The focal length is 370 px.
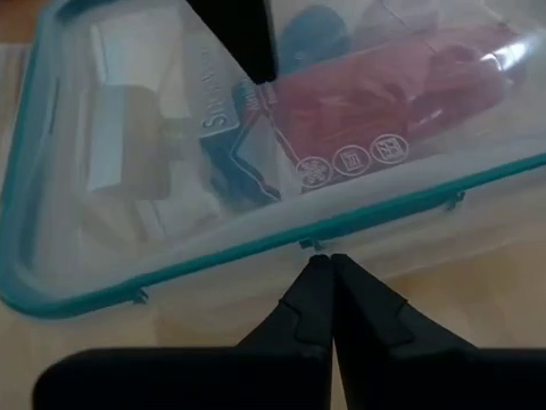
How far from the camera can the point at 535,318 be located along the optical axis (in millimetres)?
141

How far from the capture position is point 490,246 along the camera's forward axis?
0.16 m

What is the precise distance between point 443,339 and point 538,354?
0.03 meters

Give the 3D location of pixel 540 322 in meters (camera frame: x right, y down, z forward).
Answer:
(0.107, 0.047, 0.140)

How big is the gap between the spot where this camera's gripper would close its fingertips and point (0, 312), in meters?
0.18

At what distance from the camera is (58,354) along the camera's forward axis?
17.7cm

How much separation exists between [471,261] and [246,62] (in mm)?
131

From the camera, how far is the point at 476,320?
0.15 meters

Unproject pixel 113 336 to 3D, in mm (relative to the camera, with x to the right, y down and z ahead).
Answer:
(-75, 62, 178)

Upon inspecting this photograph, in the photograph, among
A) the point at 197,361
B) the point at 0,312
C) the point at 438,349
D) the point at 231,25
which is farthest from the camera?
the point at 0,312

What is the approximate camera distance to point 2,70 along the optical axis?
31.2 cm

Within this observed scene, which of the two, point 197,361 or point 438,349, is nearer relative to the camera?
point 197,361

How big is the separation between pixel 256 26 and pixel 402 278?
12.2cm

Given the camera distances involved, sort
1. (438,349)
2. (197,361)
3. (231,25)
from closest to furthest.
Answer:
(197,361) < (438,349) < (231,25)

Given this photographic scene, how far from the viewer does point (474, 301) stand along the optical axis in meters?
0.15

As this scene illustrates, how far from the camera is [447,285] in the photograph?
0.515 ft

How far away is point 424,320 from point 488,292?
108 millimetres

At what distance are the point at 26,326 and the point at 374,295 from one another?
0.19m

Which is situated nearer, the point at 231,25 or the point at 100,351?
the point at 100,351

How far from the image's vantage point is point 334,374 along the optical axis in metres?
0.15

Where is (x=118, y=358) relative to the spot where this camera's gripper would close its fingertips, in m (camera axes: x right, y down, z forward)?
(-0.032, -0.005, -0.073)

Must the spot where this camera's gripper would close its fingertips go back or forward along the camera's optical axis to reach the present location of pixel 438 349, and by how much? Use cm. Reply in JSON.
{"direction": "back", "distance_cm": 5.3}

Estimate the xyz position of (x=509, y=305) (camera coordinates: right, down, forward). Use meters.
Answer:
(0.098, 0.042, 0.146)

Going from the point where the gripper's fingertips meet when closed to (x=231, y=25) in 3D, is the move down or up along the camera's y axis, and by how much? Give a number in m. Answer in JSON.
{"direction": "up", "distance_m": 0.088}

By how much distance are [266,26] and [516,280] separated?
0.481 feet

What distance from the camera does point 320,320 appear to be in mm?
65
